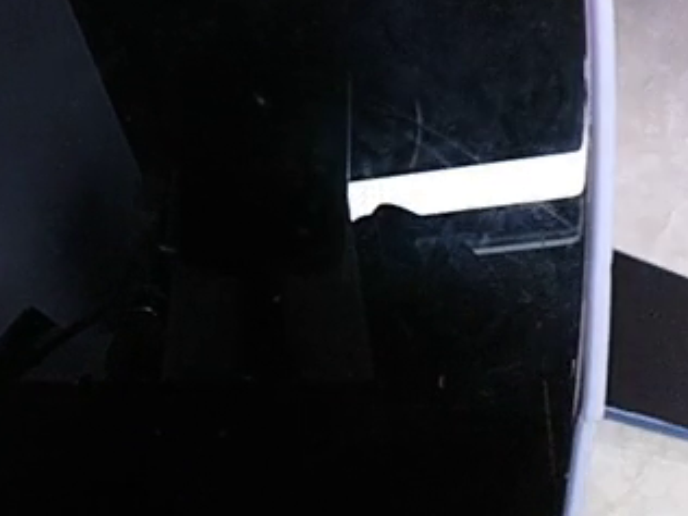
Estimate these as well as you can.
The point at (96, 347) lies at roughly 8.1 centimeters from the camera.
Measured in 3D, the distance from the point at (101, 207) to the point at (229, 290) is 1.6 centimeters.
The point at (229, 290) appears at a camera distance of 8.2 centimeters.
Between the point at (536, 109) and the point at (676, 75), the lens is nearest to the point at (536, 109).
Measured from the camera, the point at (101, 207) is 7.8 centimeters away.
